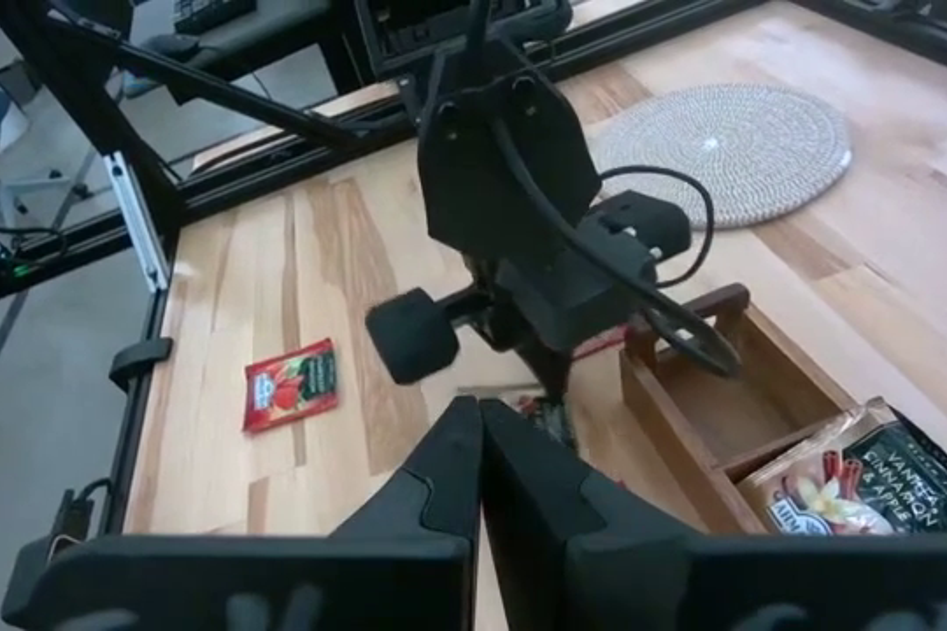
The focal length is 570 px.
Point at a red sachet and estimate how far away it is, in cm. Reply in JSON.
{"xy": [290, 379], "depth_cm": 43.8}
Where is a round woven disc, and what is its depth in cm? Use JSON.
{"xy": [749, 137], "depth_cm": 46.6}
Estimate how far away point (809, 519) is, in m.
0.24
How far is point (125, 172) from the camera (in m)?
0.60
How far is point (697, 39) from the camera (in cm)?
61.0
